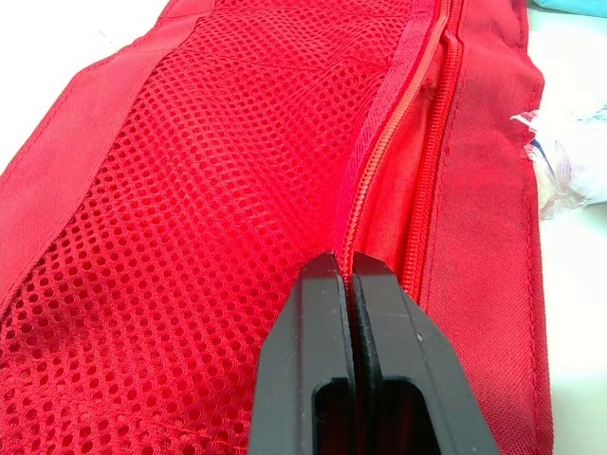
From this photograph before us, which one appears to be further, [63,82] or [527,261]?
[63,82]

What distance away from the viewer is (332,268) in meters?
0.081

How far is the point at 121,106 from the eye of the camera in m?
0.141

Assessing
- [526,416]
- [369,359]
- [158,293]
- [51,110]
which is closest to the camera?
[369,359]

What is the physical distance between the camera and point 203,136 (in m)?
0.129

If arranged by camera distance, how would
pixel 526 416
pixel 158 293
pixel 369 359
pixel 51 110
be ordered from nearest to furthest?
pixel 369 359, pixel 526 416, pixel 158 293, pixel 51 110

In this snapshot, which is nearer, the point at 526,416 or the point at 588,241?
the point at 526,416

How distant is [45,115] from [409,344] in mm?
168

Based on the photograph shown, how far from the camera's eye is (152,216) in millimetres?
115

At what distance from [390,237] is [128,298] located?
7.5cm

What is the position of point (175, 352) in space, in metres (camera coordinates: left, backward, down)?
(0.033, -0.094, 0.031)

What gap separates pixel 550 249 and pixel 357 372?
0.264 feet

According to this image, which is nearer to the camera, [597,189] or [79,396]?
[79,396]

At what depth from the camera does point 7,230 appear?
0.382 ft

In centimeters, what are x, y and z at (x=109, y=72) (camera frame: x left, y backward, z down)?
(8.3, -15.6, -6.7)

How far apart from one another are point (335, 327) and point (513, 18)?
175mm

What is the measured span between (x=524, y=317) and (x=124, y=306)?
108 millimetres

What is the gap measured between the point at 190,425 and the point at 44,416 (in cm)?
3.6

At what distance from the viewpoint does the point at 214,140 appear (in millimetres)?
128

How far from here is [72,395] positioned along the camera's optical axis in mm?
91

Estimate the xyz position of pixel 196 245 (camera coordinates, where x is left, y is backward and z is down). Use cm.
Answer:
(3.3, -11.2, 0.5)

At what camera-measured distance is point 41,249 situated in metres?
0.110

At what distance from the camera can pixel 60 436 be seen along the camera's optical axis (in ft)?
0.283
